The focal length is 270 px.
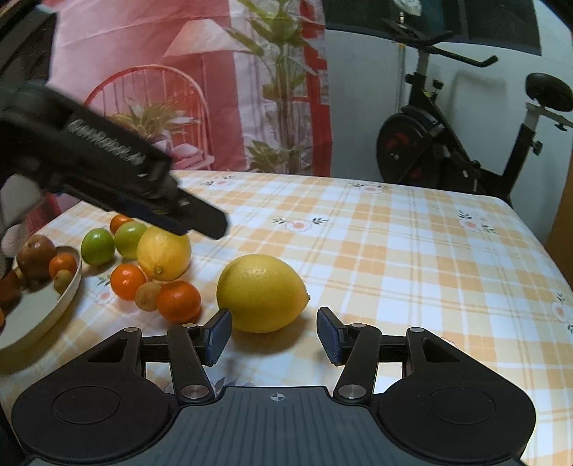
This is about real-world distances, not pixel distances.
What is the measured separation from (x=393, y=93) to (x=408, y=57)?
0.912ft

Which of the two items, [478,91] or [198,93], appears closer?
[198,93]

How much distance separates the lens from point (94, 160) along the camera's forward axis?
0.270 ft

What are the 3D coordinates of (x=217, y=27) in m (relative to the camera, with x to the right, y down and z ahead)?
(-0.176, -0.694, 0.601)

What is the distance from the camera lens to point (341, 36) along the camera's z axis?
1051mm

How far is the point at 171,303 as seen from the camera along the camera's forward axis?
0.20 m

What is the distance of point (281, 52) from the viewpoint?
746 mm

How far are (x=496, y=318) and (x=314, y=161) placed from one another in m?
0.96

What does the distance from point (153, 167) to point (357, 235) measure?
241 millimetres

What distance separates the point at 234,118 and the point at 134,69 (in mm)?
374

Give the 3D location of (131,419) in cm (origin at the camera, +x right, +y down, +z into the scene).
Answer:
(-3.0, 3.6, 4.2)

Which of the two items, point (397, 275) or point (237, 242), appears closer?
point (397, 275)

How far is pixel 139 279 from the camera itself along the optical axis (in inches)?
8.83

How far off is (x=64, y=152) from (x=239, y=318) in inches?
5.53

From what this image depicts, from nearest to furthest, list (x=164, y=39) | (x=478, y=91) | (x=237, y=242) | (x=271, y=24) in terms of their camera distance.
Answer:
(x=237, y=242)
(x=164, y=39)
(x=271, y=24)
(x=478, y=91)

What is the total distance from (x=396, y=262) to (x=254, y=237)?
16.0 centimetres

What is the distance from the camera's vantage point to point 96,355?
66 millimetres

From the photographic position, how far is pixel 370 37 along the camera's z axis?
1.08 metres

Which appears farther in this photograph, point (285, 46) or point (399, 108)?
point (399, 108)

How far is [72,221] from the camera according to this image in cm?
42.9

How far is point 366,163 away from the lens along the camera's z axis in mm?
1473

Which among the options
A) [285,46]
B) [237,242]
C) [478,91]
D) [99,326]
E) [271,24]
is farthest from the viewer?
[478,91]

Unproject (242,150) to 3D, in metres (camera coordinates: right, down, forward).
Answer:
(-0.109, -0.345, 0.873)
